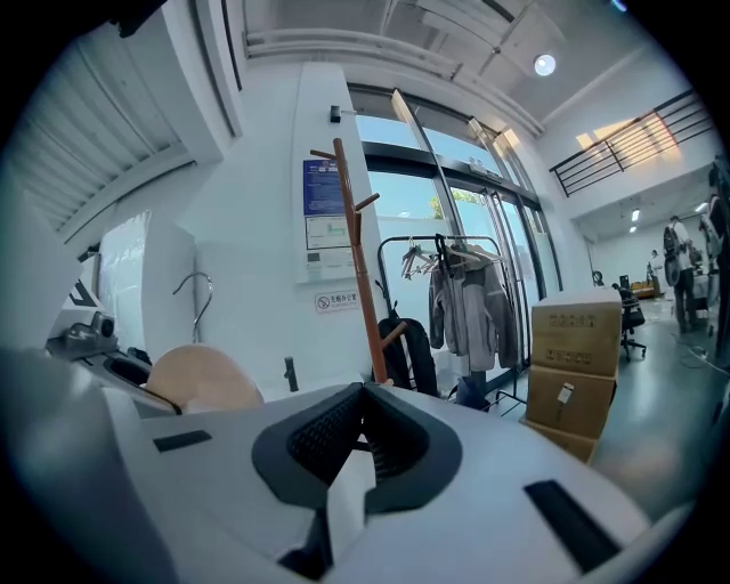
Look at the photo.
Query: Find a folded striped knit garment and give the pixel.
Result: not in this picture
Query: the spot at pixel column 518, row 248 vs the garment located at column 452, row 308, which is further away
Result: the spot at pixel column 518, row 248
